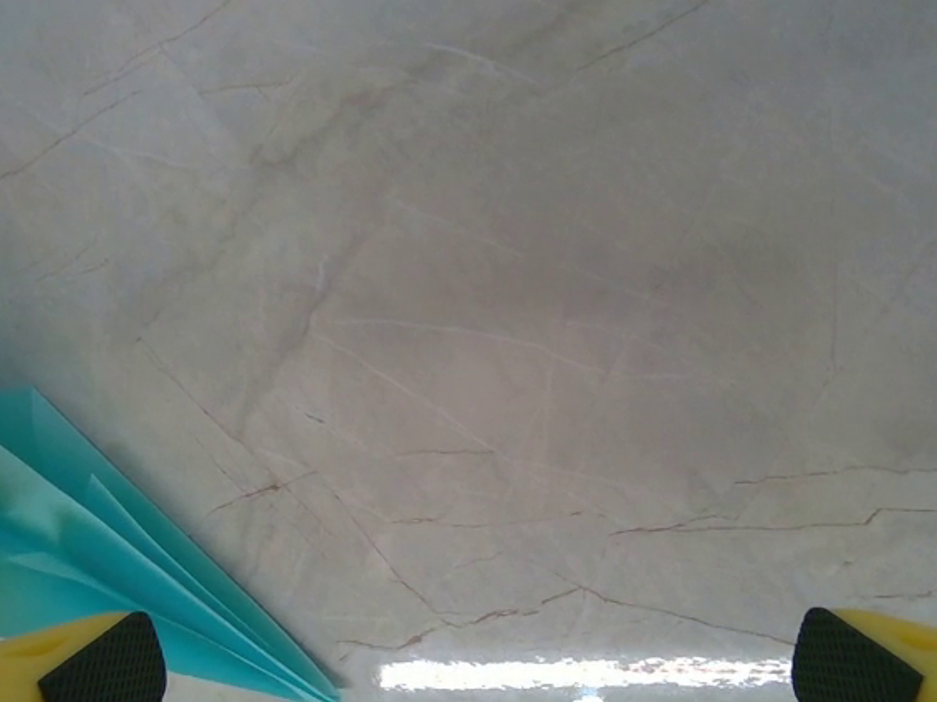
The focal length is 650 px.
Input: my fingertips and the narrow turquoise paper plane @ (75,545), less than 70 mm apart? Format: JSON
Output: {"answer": false}
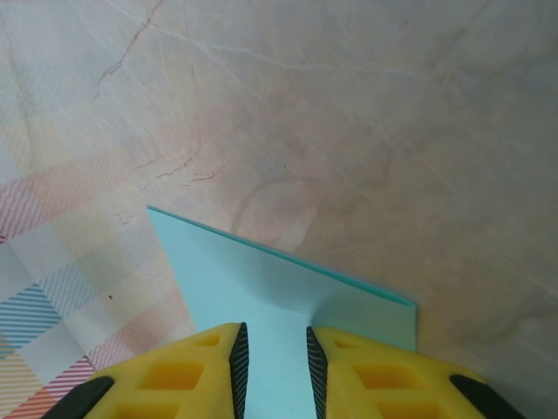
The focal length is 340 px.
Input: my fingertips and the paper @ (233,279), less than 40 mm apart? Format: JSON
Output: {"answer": true}
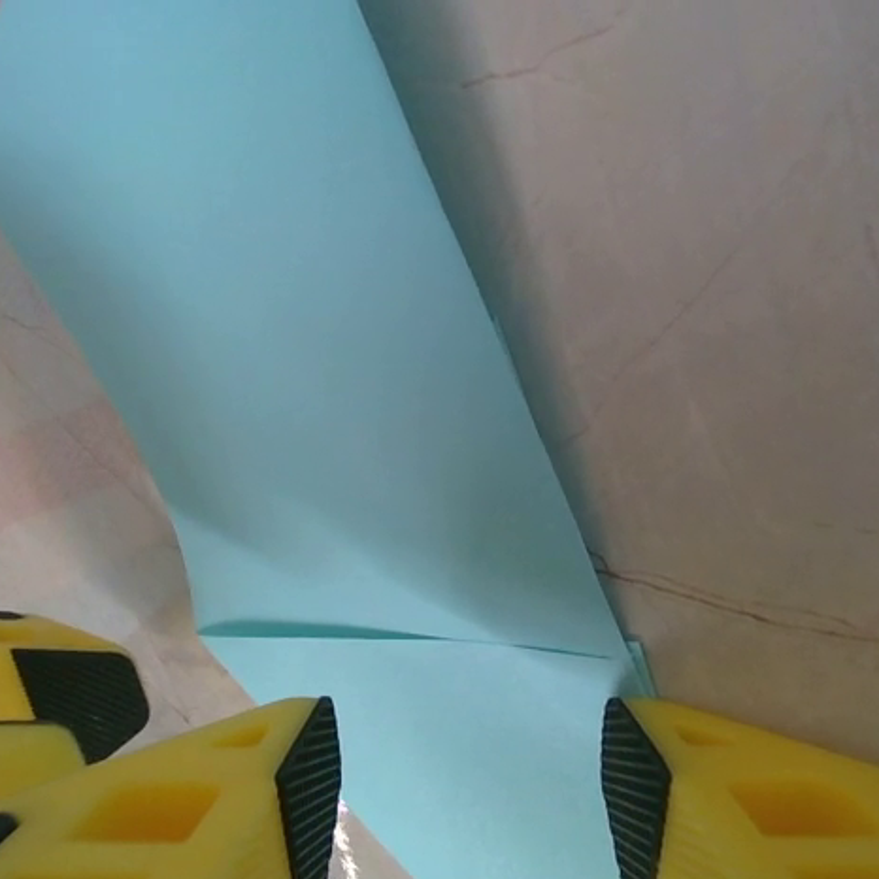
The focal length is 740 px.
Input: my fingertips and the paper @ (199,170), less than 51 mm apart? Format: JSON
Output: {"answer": false}
